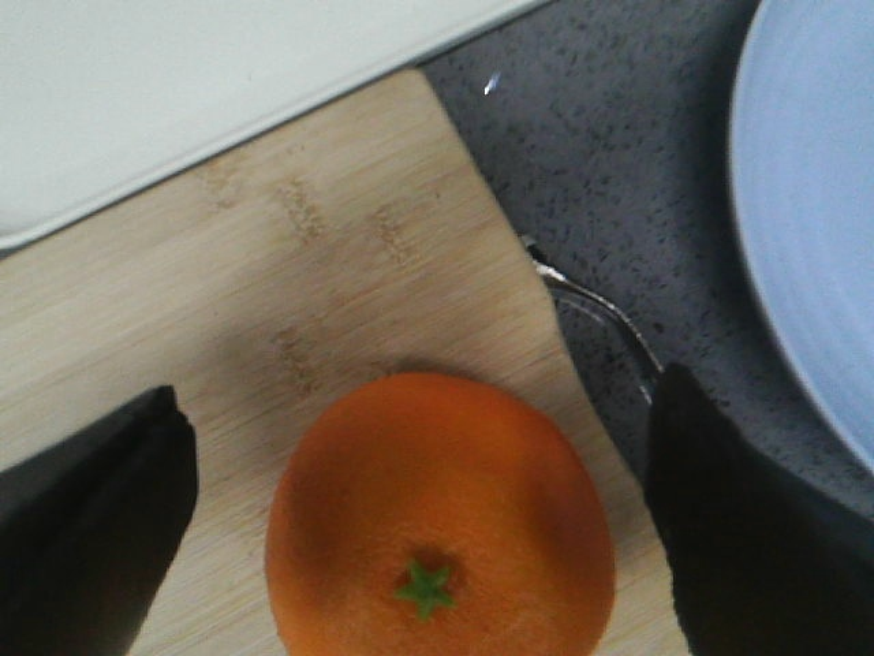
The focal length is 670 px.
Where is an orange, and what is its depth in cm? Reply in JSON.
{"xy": [439, 529], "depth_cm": 12.2}
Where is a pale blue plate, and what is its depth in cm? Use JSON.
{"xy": [802, 110], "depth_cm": 20.6}
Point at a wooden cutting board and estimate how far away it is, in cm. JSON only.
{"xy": [342, 252], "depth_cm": 18.3}
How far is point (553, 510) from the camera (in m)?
0.130
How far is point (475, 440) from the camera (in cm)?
13.4
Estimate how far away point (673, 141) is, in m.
0.209
